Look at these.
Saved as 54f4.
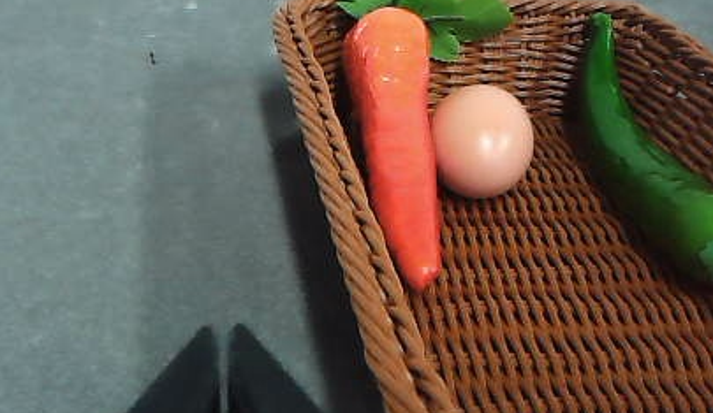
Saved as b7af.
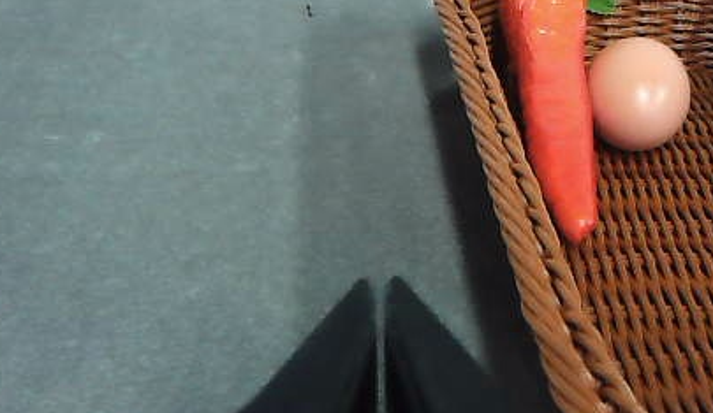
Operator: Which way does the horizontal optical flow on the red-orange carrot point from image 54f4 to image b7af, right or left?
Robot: Right.
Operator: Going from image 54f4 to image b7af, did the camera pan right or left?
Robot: Left.
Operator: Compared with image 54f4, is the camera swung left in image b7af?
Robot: Yes.
